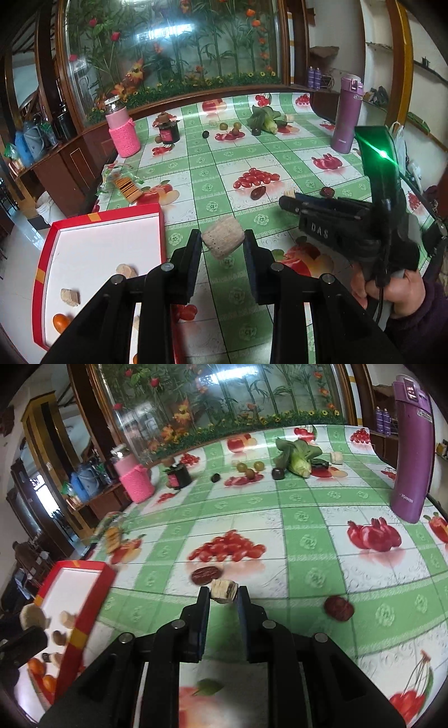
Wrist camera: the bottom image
Give the depth of the red date at <206, 574> relative to the camera. Tell me briefly.
The red date at <206, 574> is at a depth of 0.186 m.
Report the longest visible dimension of the red date at <206, 574>. Tell me briefly.
The length of the red date at <206, 574> is about 0.037 m.
